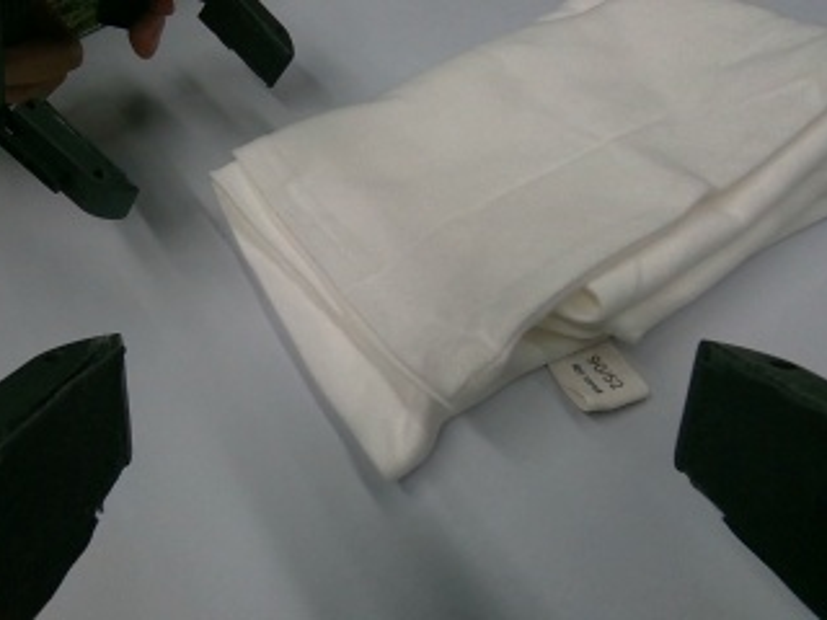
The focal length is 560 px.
The small label has a width of 22 mm.
A string stretched from the small label at (598, 381) to the cloth at (523, 218) would measure 53 mm.
